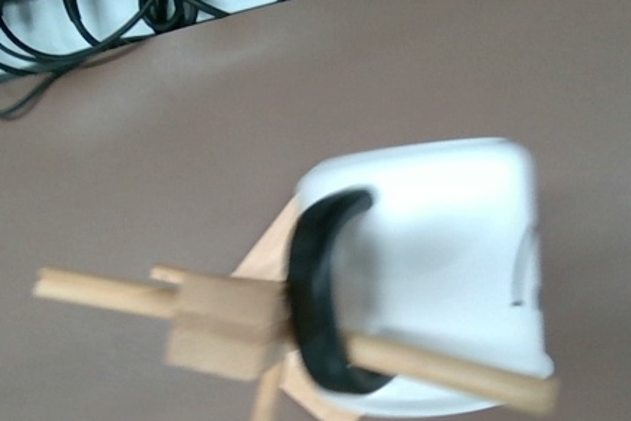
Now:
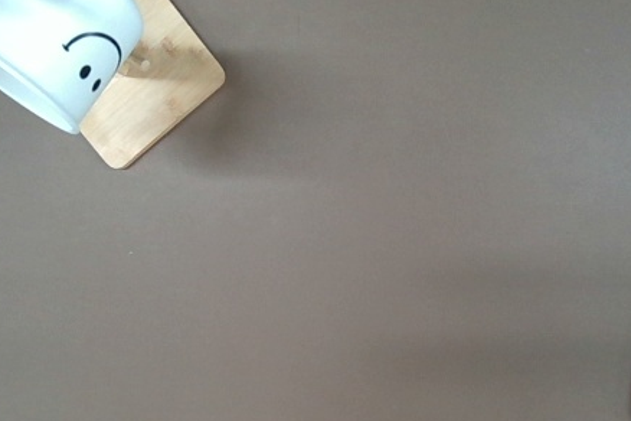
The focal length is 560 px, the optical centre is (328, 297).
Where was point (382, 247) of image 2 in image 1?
out of view
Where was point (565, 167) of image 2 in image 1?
out of view
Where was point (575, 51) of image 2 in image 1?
out of view
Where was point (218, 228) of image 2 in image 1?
out of view
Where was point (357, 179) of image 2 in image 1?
out of view
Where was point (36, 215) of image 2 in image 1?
out of view
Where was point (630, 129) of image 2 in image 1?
out of view
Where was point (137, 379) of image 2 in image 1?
out of view
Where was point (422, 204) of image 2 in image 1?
out of view
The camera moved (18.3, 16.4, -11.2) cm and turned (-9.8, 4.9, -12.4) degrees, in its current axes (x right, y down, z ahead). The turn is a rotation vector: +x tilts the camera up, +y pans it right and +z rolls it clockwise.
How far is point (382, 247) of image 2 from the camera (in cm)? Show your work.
In image 1: out of view, so can't triangulate
Estimated depth ~ 61.5 cm
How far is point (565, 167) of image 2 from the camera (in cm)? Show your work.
In image 1: out of view, so can't triangulate
Estimated depth ~ 59.6 cm
